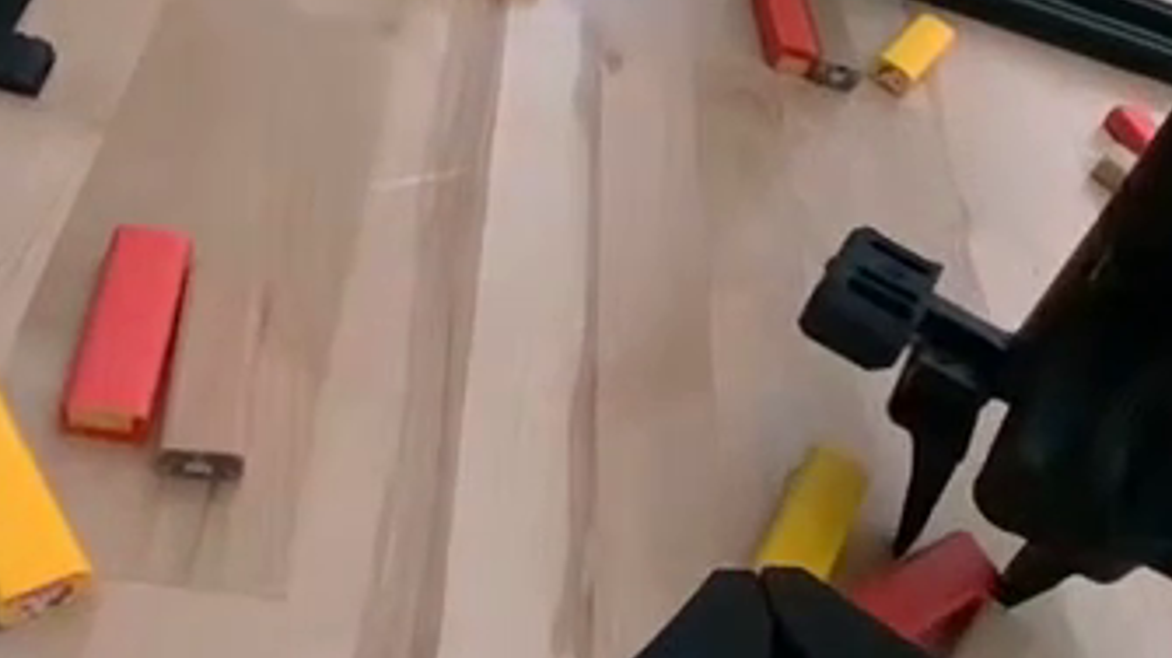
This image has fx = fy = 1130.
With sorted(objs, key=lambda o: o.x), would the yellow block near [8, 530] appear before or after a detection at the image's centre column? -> Before.
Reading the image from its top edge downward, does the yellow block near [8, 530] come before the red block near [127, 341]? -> No.
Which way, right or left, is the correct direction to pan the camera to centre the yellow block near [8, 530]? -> Left.
